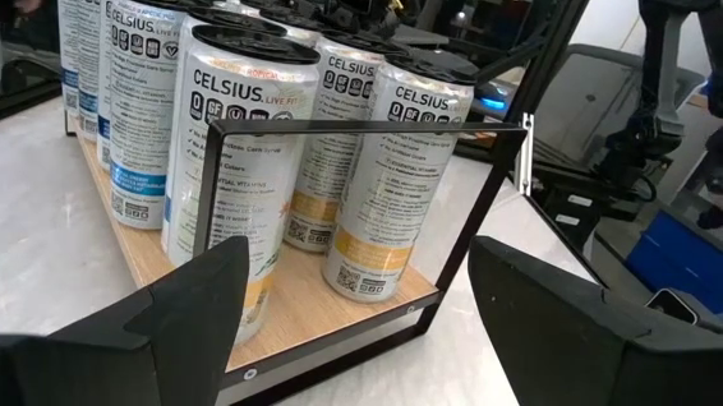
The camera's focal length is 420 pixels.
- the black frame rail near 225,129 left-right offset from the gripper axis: 4.2 centimetres to the left
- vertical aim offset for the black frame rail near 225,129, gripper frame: 2.3 centimetres up
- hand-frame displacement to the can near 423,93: 4.4 centimetres to the right, then 2.4 centimetres up, then 12.1 centimetres forward
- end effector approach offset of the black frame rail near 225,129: 4.3 centimetres
